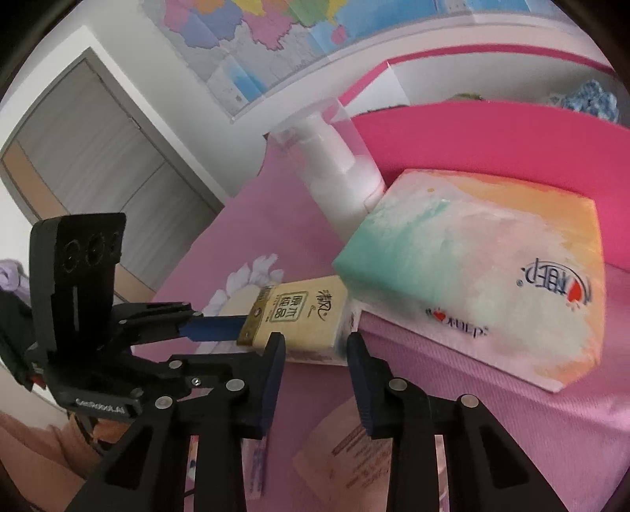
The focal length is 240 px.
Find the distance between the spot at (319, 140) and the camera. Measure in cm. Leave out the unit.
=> 11.2
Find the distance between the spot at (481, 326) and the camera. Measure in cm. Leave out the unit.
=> 6.8
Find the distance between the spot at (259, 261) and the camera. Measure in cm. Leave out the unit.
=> 25.7
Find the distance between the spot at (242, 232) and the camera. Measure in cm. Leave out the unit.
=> 33.1
